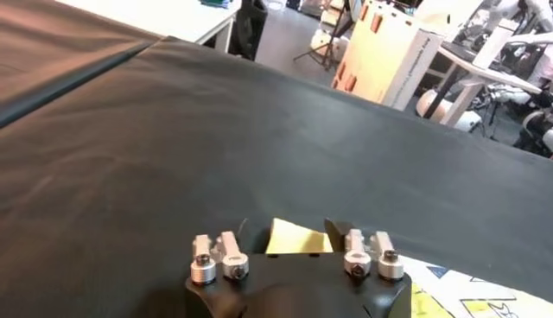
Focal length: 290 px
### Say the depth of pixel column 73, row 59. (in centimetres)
35.2

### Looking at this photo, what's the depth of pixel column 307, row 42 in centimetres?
403.3

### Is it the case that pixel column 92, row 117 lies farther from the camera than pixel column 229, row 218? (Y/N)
Y.

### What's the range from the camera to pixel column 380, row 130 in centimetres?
44.4

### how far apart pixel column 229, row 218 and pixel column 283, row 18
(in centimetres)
516.9

